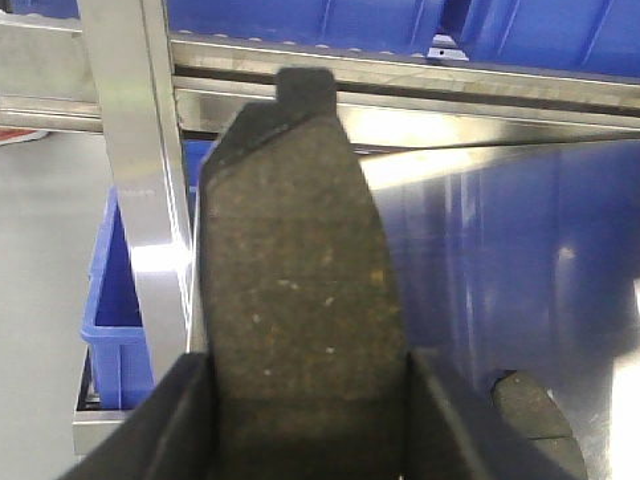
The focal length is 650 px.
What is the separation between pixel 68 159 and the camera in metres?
2.195

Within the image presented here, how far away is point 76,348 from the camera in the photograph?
1501mm

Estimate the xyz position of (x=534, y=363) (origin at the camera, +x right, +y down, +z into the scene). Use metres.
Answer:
(0.134, 0.078, 0.412)

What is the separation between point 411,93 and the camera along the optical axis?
651 mm

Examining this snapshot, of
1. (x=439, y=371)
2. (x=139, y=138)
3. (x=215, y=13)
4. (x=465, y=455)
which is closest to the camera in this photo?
(x=465, y=455)

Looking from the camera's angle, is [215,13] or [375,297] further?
[215,13]

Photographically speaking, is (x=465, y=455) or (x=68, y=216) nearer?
(x=465, y=455)

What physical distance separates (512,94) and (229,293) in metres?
0.625

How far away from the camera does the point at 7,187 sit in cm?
205.1

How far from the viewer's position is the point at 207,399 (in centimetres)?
10.4

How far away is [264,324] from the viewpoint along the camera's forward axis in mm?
104

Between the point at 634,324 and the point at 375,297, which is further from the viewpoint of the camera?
the point at 634,324

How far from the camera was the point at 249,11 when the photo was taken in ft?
2.199

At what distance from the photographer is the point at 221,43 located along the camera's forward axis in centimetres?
60.0

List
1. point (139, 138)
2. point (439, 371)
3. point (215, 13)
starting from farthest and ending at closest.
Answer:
point (215, 13)
point (139, 138)
point (439, 371)

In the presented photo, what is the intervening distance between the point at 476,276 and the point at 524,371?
9.8cm

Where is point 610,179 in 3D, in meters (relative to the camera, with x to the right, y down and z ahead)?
(0.261, -0.054, 0.593)

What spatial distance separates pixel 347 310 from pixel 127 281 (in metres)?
0.993

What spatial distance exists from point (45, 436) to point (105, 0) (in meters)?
1.067

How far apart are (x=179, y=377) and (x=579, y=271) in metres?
0.438

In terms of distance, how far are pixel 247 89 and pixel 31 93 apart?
0.636 ft

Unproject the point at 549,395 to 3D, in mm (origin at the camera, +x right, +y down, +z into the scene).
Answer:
(132, 90, 381)

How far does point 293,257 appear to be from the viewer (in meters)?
0.105
